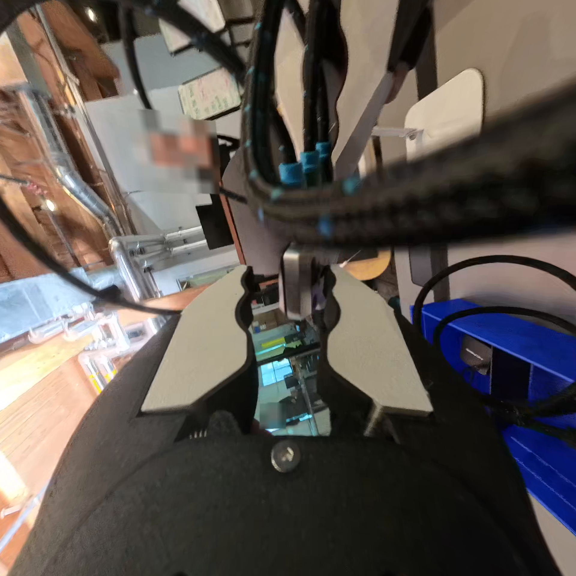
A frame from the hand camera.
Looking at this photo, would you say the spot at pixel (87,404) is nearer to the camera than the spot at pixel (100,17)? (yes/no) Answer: yes
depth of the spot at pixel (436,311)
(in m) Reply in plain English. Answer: The depth is 0.44 m.
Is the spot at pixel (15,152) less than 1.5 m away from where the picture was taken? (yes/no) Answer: no
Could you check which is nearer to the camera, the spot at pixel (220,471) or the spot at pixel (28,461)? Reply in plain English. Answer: the spot at pixel (220,471)
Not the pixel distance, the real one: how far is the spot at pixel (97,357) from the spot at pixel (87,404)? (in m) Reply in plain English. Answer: Around 0.91 m.
